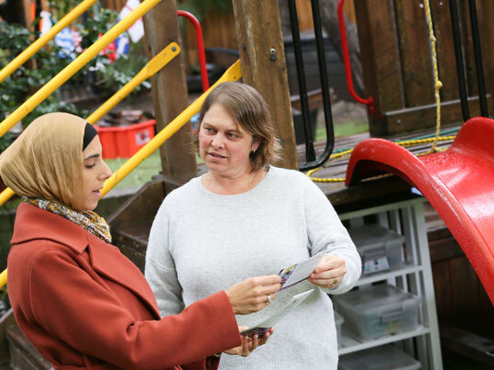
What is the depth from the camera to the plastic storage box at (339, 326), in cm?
359.4
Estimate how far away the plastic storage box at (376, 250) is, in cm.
364.6
